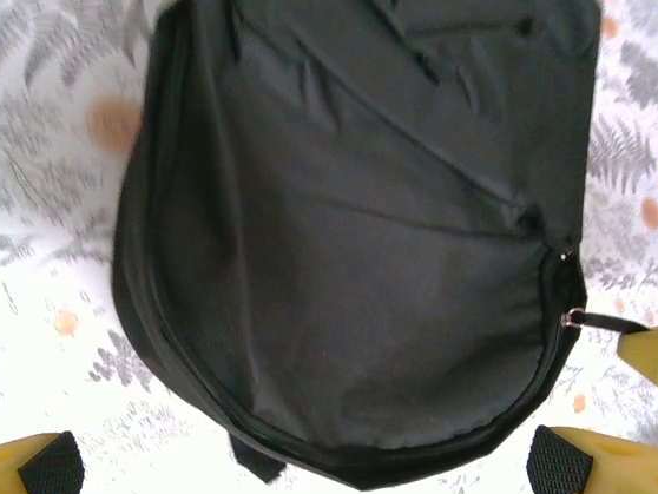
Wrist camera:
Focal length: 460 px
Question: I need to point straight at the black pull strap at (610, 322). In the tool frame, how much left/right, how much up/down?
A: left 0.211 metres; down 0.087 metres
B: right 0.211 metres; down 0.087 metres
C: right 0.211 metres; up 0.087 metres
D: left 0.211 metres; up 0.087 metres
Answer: B

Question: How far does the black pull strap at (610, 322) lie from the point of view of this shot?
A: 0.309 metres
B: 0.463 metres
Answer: A

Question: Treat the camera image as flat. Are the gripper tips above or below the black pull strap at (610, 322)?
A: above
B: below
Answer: B

